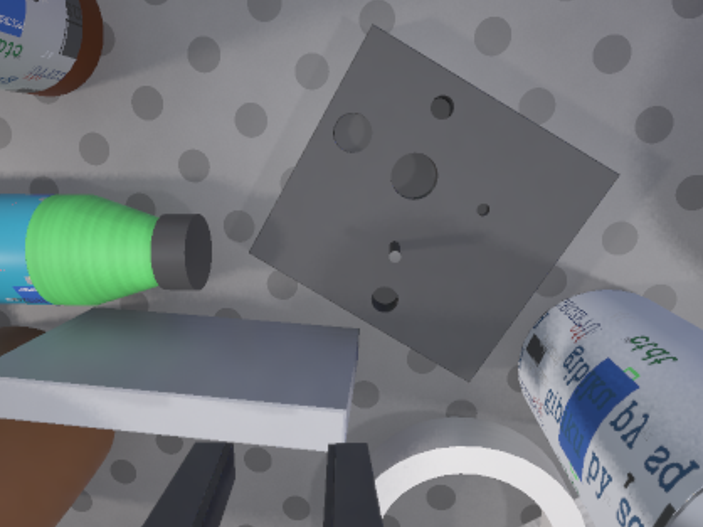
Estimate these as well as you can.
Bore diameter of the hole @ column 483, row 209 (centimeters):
0.5
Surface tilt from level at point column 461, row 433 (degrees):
90
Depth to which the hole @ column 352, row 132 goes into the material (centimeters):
0.4
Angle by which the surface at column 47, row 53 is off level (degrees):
90
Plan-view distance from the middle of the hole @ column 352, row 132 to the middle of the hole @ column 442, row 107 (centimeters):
3.4
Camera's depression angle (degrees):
77
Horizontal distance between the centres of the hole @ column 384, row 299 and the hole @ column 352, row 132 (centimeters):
6.6
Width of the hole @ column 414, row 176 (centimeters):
1.7
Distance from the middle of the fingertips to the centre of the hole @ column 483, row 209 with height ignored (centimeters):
8.2
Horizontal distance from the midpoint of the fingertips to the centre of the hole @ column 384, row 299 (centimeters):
3.2
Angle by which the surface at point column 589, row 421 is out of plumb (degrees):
0
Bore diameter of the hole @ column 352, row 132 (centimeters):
1.5
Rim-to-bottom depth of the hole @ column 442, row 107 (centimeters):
1.3
